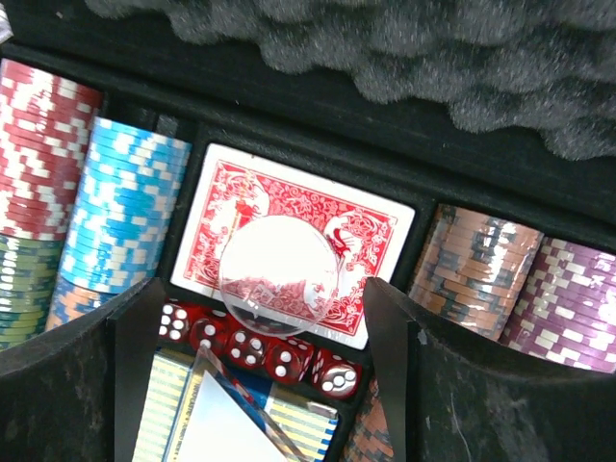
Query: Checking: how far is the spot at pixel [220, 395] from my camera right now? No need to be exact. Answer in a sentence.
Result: The spot at pixel [220, 395] appears at a camera distance of 18 cm.
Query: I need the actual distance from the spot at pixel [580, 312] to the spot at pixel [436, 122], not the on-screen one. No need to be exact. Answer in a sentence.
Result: The segment joining the spot at pixel [580, 312] and the spot at pixel [436, 122] has a length of 9 cm.
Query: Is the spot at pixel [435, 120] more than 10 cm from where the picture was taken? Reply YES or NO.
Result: YES
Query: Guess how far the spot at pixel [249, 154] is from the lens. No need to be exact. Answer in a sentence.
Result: The distance from the camera to the spot at pixel [249, 154] is 17 cm.
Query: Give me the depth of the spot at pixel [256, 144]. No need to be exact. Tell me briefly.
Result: The depth of the spot at pixel [256, 144] is 17 cm.
